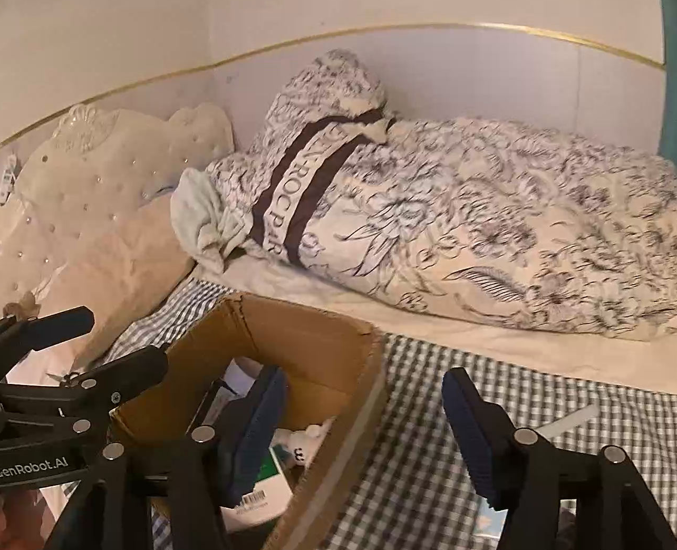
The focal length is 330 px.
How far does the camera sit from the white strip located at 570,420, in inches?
It's 12.8 in away.
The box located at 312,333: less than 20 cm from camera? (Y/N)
N
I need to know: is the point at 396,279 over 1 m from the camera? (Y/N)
N
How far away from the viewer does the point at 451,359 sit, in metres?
The camera is 0.466 m from the point at 451,359.
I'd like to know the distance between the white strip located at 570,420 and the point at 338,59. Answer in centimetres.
roughly 109.0 cm
